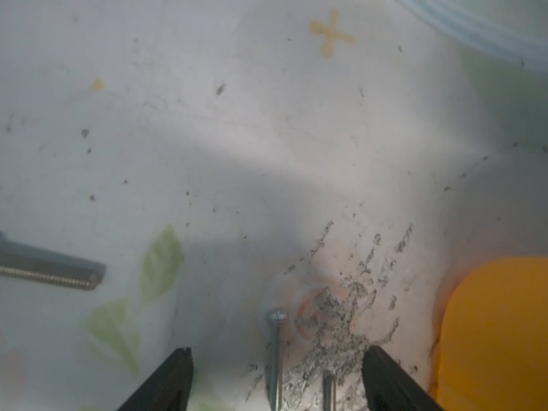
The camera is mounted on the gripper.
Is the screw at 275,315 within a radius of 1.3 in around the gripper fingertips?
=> yes
